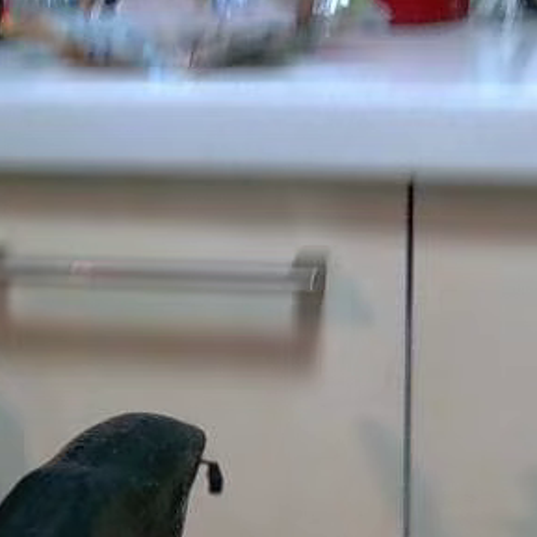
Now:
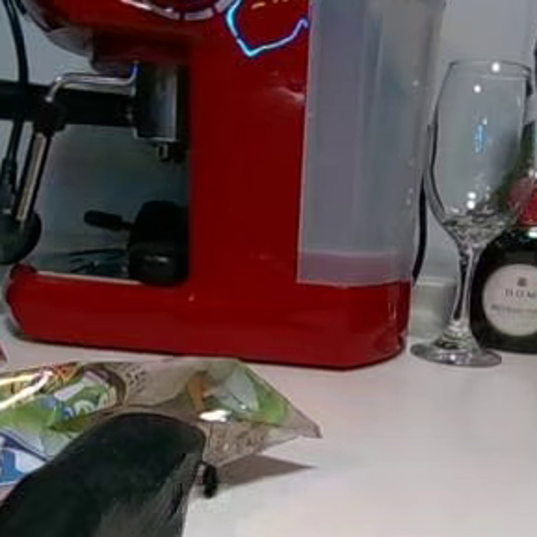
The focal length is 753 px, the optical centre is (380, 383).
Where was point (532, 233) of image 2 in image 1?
out of view
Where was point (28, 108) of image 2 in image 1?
out of view
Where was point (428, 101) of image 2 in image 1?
out of view
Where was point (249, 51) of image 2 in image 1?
out of view
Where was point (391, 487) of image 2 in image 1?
[451, 50]
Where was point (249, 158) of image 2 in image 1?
out of view
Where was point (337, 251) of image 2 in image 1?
out of view
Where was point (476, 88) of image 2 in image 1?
out of view
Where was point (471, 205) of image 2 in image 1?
out of view
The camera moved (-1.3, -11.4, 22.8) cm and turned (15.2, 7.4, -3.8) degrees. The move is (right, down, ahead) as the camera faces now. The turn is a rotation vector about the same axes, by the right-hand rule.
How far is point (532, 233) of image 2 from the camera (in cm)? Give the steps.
In image 1: out of view, so can't triangulate
Depth ≈ 54.4 cm
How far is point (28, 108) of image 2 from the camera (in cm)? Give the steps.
In image 1: out of view, so can't triangulate
Depth ≈ 49.8 cm
